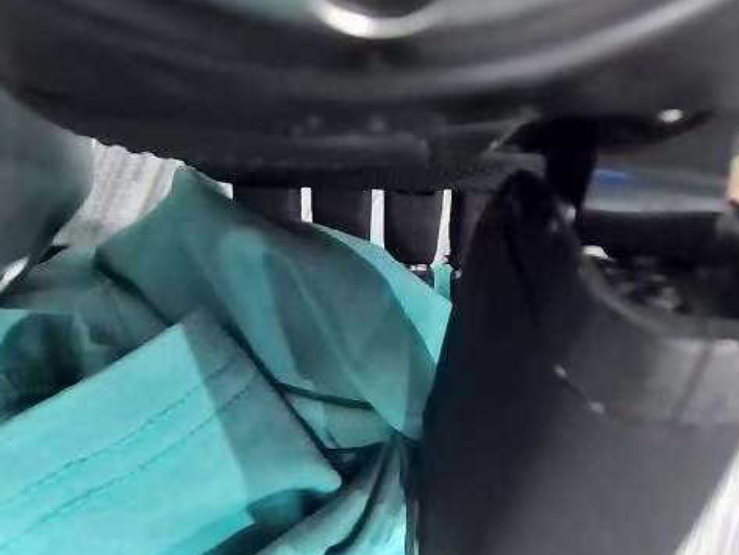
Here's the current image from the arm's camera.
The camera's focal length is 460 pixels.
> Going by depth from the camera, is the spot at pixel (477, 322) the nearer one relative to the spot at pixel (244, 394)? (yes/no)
Yes
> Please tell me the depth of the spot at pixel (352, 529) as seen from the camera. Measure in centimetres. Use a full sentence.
In camera coordinates, the spot at pixel (352, 529) has a depth of 8.9 cm.
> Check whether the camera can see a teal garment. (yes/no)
Yes
